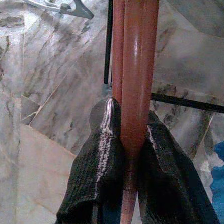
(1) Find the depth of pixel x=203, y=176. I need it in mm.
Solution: 686 millimetres
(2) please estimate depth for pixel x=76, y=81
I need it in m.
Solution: 0.804 metres
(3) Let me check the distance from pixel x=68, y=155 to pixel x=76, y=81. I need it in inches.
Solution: 11.3 inches
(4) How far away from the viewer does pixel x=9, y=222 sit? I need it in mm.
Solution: 645 millimetres
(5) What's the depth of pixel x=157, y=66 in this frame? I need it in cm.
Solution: 82.6 centimetres
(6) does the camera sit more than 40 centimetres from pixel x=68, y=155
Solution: yes
